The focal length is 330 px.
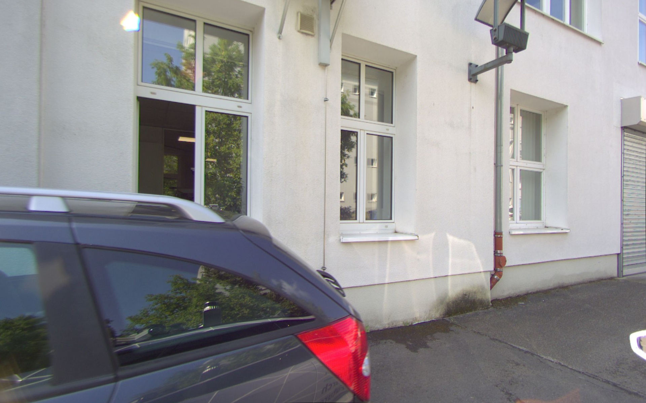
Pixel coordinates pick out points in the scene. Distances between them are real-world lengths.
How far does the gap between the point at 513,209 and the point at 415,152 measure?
6.31 feet

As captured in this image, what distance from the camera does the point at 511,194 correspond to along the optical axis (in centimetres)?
536

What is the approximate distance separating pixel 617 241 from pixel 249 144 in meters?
8.95

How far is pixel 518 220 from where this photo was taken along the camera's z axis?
5526mm

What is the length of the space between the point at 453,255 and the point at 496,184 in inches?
55.4

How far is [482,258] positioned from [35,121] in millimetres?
5425

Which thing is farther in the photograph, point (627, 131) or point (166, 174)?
point (627, 131)

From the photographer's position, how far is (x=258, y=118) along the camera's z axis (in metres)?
3.78

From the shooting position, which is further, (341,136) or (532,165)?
(532,165)

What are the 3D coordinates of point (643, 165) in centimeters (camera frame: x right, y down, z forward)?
(783, -91, 816)

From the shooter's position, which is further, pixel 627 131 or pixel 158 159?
pixel 627 131

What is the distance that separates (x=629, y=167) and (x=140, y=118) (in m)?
10.0

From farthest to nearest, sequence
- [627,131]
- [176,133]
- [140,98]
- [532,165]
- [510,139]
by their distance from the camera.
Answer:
[627,131] > [532,165] > [510,139] > [176,133] > [140,98]

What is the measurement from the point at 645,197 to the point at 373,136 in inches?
334

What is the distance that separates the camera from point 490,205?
5117 mm

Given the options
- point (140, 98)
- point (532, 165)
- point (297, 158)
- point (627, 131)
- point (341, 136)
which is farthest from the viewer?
point (627, 131)

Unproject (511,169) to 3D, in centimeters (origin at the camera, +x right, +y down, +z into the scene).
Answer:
(302, -54, 538)

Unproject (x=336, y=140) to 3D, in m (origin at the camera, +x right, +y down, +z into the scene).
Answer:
(0.12, -0.70, 3.79)

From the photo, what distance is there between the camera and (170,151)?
300 cm

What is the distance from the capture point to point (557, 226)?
6911 millimetres

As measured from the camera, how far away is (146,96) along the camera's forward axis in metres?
2.79

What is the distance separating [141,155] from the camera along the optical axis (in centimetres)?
280

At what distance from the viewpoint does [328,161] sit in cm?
374
